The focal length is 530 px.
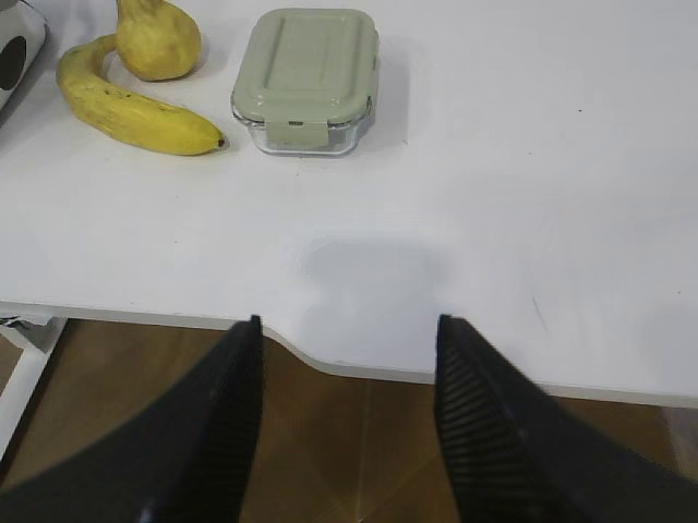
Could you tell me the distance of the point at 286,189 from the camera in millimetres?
423

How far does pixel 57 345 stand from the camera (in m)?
1.259

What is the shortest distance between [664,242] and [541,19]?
0.919 feet

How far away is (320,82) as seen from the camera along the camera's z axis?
0.402 m

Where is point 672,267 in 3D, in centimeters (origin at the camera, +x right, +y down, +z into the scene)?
(22.1, 1.8, 37.2)

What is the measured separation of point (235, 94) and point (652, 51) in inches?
15.53

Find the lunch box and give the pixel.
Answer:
(308,80)

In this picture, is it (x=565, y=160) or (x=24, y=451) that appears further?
(x=24, y=451)

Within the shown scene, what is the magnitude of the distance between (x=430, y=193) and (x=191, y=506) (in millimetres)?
364

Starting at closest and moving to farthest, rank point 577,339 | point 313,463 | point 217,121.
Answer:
point 577,339 < point 217,121 < point 313,463

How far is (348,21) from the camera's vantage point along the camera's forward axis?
0.446 metres

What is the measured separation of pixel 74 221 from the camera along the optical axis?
40.8 cm

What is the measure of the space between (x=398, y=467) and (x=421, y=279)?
85.5 centimetres

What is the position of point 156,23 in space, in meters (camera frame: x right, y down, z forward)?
(-0.166, -0.186, 0.459)

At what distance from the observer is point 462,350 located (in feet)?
0.329

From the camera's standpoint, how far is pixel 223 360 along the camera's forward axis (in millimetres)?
96

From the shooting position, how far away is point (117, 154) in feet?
1.476

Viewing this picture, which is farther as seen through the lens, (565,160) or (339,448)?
(339,448)
